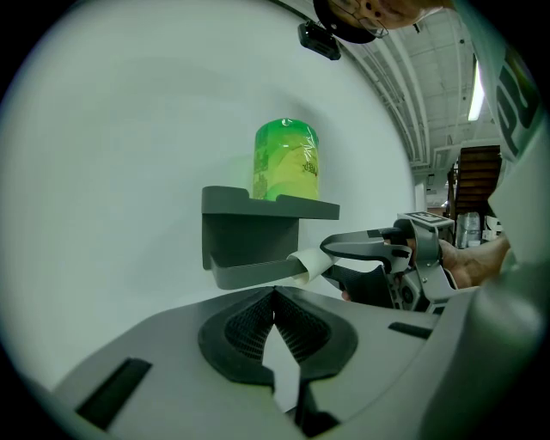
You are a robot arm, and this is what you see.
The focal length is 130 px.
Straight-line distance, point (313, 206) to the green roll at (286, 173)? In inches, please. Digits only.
1.8
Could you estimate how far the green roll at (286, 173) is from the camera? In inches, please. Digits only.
5.2
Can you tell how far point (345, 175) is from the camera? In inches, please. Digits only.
13.2
